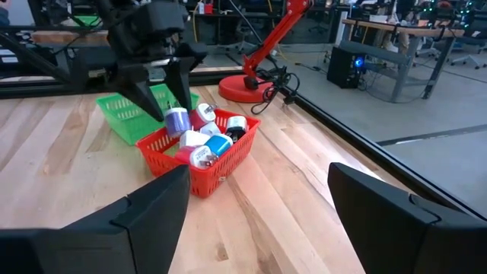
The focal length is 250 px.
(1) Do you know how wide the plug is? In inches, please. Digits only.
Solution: 1.4
